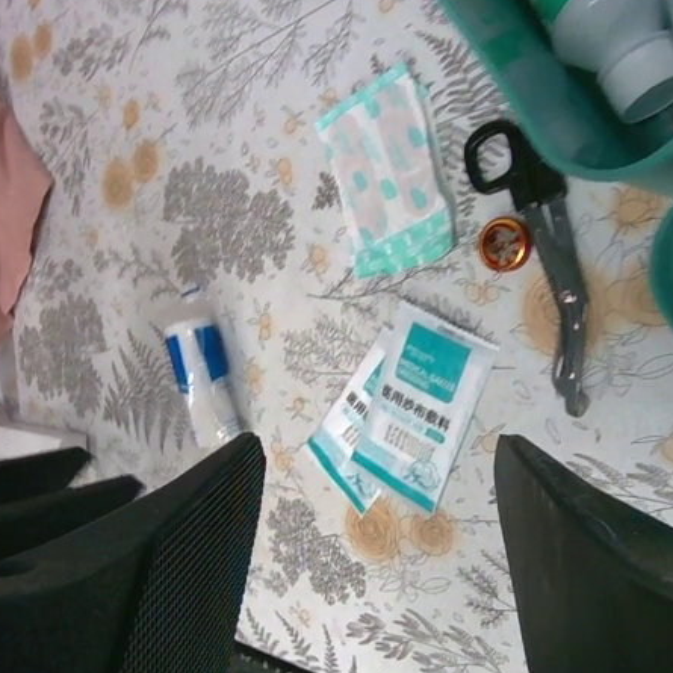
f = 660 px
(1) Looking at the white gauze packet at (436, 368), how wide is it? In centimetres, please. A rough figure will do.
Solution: About 5 centimetres.
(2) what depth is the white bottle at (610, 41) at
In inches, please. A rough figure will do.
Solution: That's 10 inches.
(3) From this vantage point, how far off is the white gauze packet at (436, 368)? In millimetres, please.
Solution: Approximately 340 millimetres.
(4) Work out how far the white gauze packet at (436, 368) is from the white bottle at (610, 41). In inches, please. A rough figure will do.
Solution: Best guess: 7 inches.
